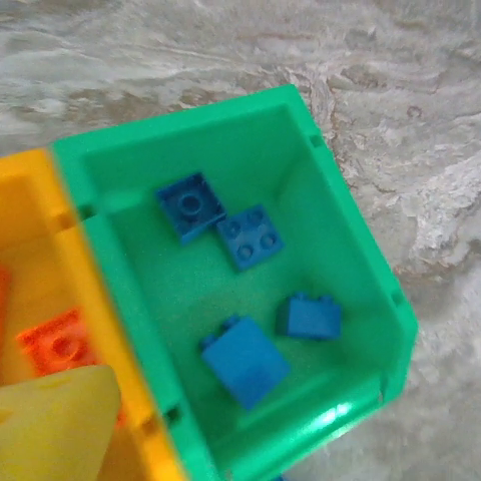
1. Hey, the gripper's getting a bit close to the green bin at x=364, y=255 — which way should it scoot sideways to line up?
Right.
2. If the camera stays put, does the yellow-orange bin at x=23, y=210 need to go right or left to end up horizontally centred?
Right.
